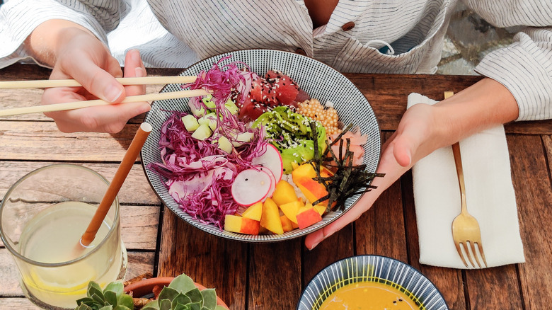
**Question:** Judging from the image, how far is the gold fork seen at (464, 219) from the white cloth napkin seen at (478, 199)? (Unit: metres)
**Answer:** Approx. 0.029 m.

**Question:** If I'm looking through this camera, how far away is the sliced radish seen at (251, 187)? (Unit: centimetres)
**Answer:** Approx. 66.4 cm.

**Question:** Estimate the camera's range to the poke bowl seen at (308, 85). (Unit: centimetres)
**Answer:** Approx. 73.4 cm.

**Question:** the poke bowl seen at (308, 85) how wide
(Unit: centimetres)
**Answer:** Approx. 23.7 cm.

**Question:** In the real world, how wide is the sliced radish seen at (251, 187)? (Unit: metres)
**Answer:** Approx. 0.041 m.

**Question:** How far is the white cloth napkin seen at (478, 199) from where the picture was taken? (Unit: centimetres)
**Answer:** Approx. 69.0 cm.

